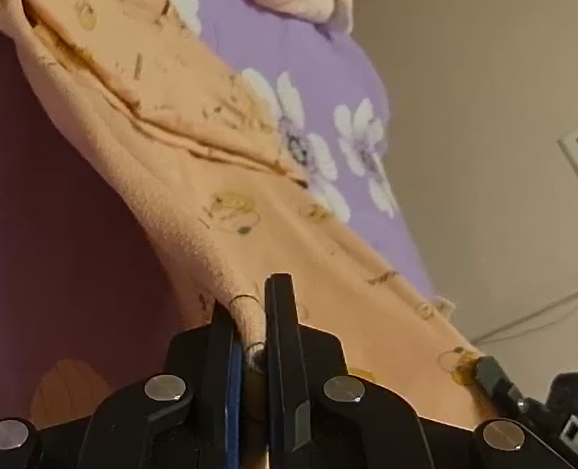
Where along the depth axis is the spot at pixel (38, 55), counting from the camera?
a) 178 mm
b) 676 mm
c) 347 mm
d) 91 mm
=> a)
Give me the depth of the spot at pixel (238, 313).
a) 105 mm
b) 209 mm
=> a)
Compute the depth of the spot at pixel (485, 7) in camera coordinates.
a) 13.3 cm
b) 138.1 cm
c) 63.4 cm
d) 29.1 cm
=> b)
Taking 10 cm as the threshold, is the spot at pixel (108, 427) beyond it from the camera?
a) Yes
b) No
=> b)
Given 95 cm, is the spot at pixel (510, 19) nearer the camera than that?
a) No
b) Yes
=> a)
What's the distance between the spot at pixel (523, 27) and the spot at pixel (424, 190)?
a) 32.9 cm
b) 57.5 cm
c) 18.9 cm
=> b)
